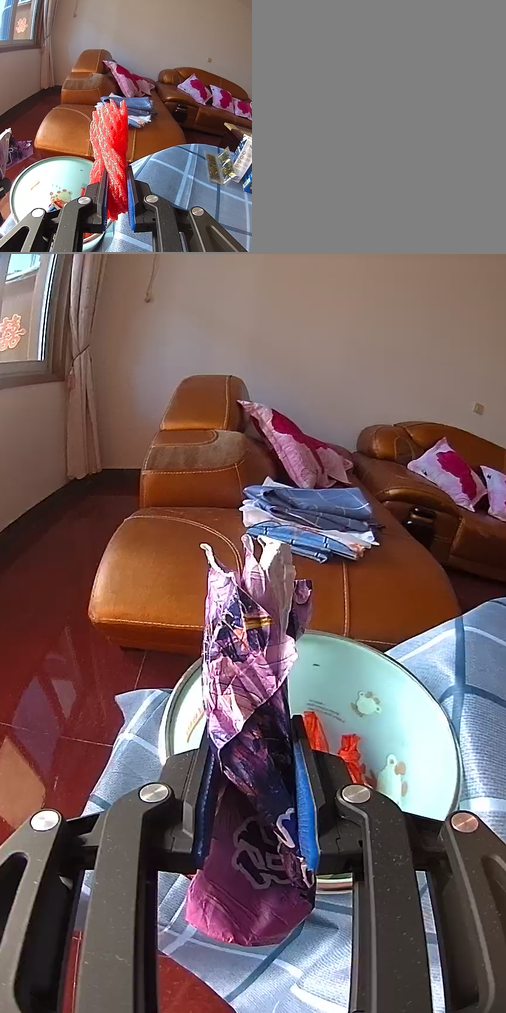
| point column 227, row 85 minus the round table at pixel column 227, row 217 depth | 204.2 cm |
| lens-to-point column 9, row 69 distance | 136.7 cm |
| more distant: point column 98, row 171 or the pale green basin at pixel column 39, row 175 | the pale green basin at pixel column 39, row 175 |
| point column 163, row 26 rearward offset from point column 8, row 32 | 100.8 cm |
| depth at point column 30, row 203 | 27.2 cm |
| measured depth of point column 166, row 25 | 215.1 cm |
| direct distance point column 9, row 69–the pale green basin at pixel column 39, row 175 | 183.2 cm |
